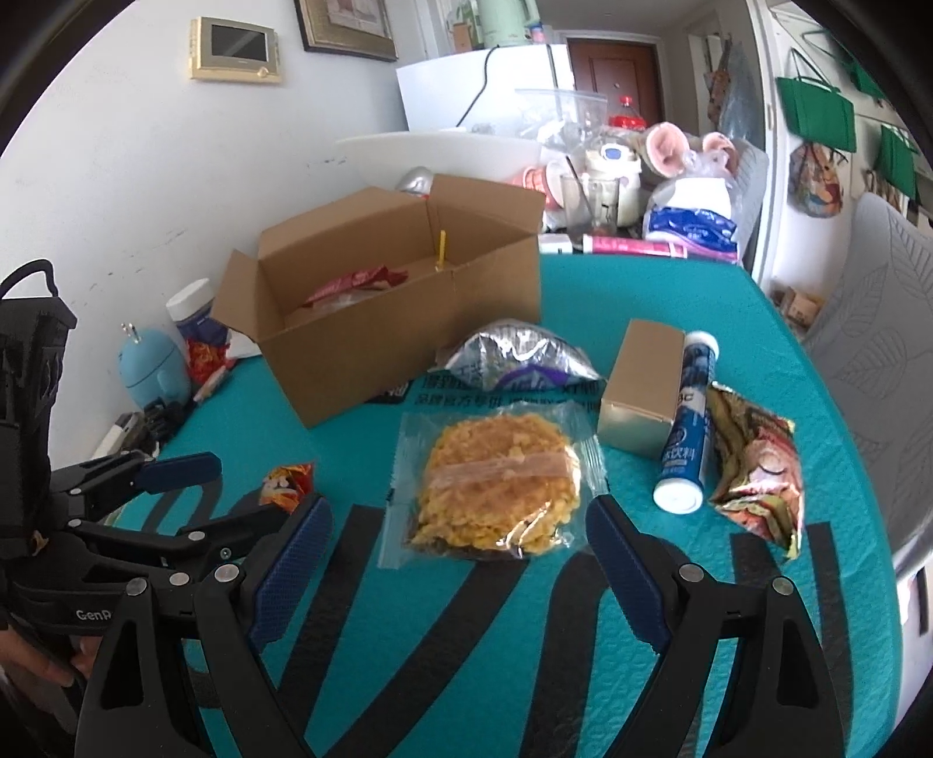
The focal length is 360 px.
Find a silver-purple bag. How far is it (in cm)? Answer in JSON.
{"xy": [519, 356], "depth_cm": 23.7}
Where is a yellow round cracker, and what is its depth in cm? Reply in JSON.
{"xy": [496, 484], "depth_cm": 17.3}
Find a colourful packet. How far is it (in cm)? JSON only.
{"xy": [758, 461], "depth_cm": 12.4}
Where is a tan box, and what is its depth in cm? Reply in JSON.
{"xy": [642, 385], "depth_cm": 19.4}
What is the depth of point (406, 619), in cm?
15.3
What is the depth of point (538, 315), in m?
0.323
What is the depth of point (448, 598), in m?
0.159
